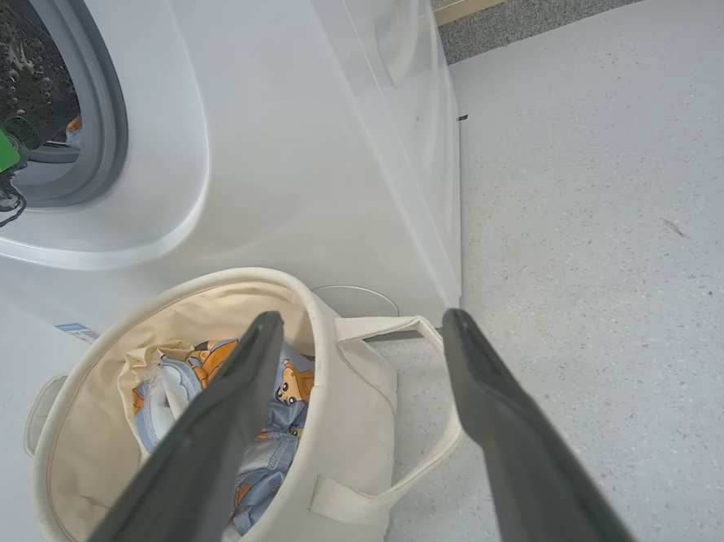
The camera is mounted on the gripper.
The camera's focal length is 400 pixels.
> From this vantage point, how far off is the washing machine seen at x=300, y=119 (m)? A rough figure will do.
around 0.25m
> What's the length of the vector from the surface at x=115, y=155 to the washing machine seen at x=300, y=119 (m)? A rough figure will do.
around 0.18m
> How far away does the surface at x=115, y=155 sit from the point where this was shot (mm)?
around 323mm
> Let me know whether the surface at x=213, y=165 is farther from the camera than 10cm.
yes
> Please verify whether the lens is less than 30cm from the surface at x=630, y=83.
no
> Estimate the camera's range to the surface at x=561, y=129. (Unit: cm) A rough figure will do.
around 61cm
